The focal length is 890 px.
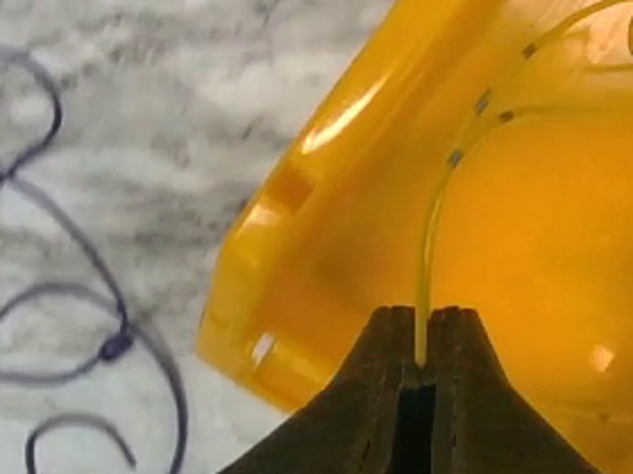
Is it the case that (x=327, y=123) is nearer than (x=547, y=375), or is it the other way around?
(x=327, y=123)

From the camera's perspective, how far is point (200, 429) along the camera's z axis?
25.2 centimetres

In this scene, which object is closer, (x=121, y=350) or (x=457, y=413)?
(x=457, y=413)

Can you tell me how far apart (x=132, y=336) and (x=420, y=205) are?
86mm

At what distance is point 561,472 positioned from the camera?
79 mm

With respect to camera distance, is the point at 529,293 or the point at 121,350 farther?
the point at 121,350

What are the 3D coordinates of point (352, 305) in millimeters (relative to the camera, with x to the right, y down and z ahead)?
(10, 17, 232)

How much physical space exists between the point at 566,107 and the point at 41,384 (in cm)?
15.9

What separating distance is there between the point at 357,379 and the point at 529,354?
13.0 centimetres

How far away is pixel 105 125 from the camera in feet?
0.795

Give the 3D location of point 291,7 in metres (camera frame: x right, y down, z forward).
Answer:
(-0.006, -0.058, 0.229)

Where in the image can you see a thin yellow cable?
[436,198]

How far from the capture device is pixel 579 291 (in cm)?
22.4

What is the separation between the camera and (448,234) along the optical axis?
0.226m

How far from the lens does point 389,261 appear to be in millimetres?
230

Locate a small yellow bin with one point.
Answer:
(391, 96)

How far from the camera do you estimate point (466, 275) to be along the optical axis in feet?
0.746

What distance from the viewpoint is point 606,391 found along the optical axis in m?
0.227

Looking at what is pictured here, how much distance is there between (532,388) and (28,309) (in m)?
0.136
